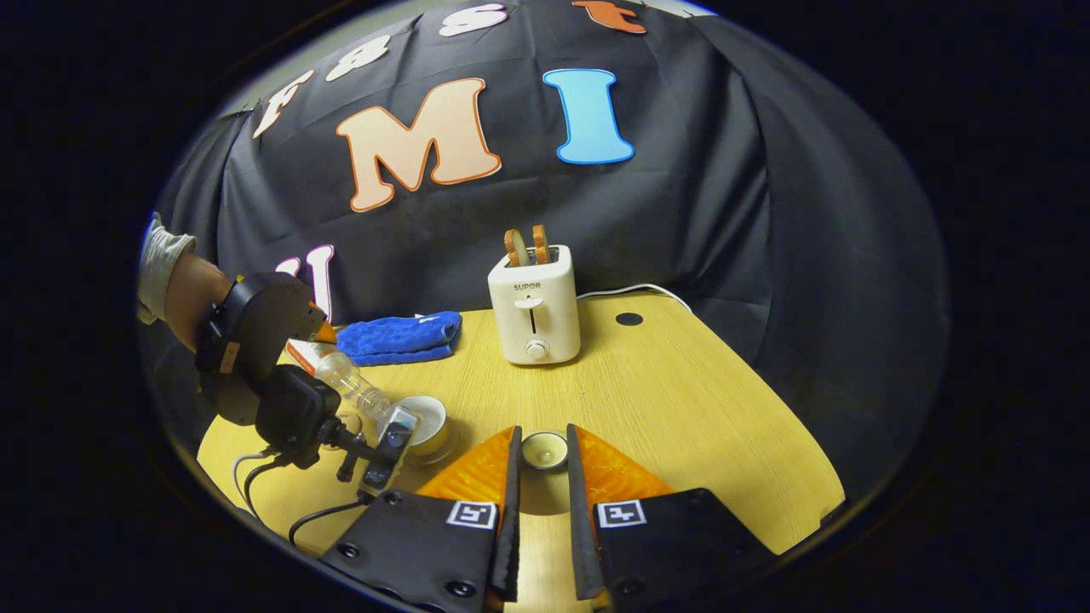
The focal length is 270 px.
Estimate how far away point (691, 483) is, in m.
0.19
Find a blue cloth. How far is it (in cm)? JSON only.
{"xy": [392, 339], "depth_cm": 52.1}
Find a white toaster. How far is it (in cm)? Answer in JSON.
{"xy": [531, 290], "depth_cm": 36.7}
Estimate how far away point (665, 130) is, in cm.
42.5
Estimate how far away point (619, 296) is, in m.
0.66
